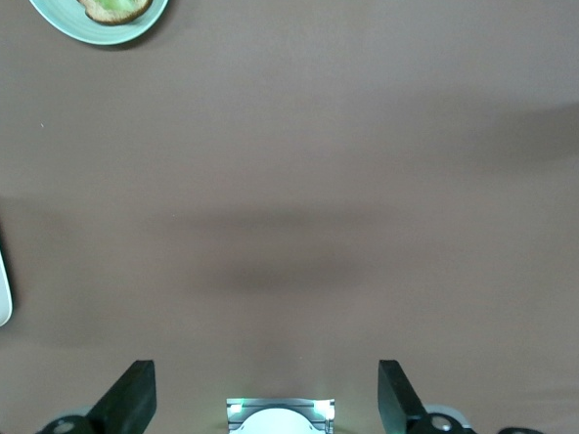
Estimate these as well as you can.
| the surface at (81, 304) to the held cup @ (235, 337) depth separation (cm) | Not in this picture. |
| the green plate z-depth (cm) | 49.2 |
